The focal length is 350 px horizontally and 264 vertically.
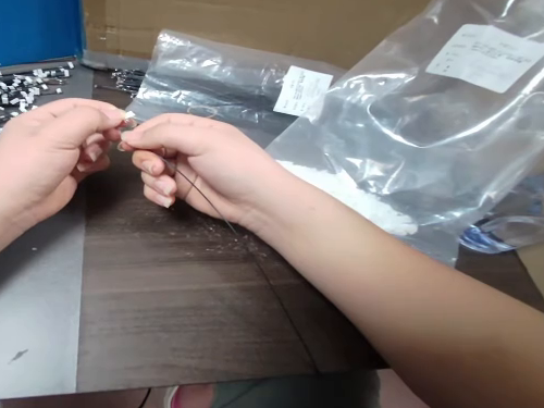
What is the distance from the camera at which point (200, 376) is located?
23.3 centimetres

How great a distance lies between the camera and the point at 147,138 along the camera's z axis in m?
0.22

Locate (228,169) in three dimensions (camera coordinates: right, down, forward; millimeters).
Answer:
(-28, -29, 226)

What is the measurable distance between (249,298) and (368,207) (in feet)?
0.54

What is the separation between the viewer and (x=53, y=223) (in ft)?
0.83

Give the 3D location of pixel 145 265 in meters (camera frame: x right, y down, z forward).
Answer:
(-0.097, 0.065, 0.263)

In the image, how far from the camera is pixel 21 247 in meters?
0.23

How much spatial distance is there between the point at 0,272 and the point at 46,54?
354mm

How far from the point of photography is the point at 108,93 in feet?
1.22

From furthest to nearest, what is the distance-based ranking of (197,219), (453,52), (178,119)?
1. (453,52)
2. (197,219)
3. (178,119)

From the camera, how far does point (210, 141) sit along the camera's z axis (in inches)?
8.76

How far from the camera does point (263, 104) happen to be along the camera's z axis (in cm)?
39.6

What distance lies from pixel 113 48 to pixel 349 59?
0.28m

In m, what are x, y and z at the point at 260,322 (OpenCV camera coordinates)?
(-0.011, 0.113, 0.272)

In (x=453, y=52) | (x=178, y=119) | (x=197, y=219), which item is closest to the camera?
(x=178, y=119)

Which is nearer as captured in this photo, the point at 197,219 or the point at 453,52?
the point at 197,219

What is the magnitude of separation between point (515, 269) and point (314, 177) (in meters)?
0.20

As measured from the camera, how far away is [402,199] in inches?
15.58

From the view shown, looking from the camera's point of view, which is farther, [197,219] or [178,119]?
[197,219]

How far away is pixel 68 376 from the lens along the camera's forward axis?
200 millimetres

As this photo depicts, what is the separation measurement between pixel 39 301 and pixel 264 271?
0.17 m

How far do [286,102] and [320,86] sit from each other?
48 millimetres
